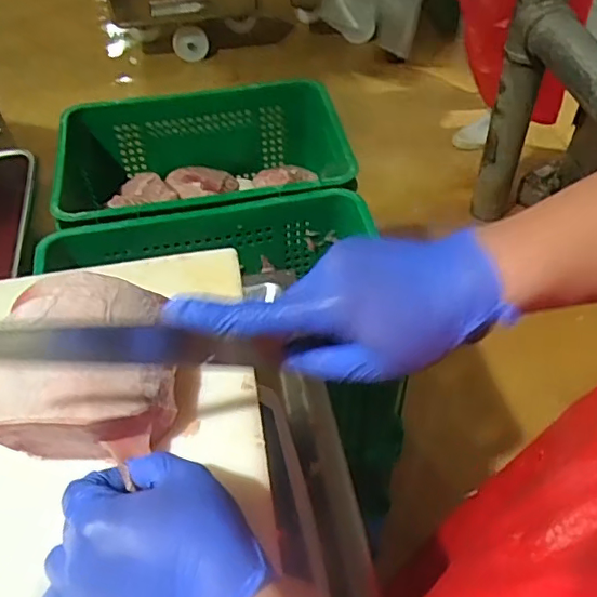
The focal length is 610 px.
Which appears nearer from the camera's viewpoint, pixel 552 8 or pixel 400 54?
pixel 552 8

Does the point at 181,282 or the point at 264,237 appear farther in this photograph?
the point at 264,237

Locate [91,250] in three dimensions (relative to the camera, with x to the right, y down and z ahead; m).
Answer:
(-0.331, -0.077, 0.975)

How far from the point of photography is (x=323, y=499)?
1.908 ft

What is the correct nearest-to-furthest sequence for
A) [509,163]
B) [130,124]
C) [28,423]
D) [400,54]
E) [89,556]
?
[89,556] → [28,423] → [130,124] → [509,163] → [400,54]

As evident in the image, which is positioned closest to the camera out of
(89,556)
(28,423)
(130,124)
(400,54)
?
(89,556)

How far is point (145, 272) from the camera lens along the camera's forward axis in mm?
522

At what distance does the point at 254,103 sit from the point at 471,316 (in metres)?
1.012

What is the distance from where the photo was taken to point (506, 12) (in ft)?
6.852

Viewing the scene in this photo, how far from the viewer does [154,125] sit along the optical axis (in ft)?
4.082

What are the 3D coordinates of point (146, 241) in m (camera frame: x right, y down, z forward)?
(-0.249, -0.093, 0.999)

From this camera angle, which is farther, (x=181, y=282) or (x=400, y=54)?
(x=400, y=54)

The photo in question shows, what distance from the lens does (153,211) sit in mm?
990

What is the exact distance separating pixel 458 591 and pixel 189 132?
3.665 feet

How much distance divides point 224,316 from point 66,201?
107.1cm

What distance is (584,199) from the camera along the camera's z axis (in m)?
0.353

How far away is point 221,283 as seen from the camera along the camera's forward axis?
0.521 metres

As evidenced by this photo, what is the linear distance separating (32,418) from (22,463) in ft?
0.232

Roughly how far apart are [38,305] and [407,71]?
8.580 ft

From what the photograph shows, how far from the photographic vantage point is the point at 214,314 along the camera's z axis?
329mm

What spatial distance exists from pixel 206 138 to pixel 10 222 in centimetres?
43.0

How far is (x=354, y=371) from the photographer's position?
0.350m

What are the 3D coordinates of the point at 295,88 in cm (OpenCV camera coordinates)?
(-0.6, -42.9, 124.5)
